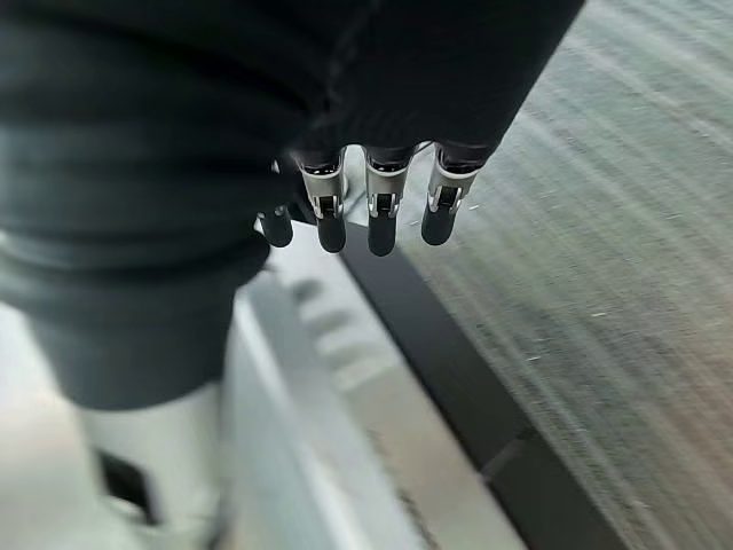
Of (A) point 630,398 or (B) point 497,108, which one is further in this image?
(A) point 630,398

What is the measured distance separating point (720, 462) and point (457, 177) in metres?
0.516

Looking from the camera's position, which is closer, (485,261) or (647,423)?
(647,423)

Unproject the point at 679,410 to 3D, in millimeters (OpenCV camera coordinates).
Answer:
(386, 134, 417)

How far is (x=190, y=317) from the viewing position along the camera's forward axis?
0.077 metres

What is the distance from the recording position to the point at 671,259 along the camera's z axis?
16.56 inches

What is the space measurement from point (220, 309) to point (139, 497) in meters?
0.124

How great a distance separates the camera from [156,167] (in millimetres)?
48

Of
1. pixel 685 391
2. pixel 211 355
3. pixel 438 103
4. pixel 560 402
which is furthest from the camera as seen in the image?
pixel 560 402

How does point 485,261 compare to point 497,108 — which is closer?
point 497,108

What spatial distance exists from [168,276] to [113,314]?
14 mm

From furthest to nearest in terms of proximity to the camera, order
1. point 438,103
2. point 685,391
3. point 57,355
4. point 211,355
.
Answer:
point 685,391 → point 211,355 → point 57,355 → point 438,103

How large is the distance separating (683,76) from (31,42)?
1.993ft

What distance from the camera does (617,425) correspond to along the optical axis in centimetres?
45.7

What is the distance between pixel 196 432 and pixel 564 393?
50.5 centimetres

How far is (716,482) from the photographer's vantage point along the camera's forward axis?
1.294ft

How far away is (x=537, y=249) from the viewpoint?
51.5cm

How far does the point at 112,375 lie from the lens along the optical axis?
11.1 centimetres

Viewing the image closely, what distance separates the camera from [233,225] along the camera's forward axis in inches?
2.55

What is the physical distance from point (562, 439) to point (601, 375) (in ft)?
0.343

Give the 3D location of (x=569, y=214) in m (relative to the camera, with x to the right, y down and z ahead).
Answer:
(0.299, -0.109, 0.488)

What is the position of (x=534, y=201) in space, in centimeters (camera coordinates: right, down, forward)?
(26.6, -13.5, 51.7)

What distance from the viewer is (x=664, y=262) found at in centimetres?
42.5
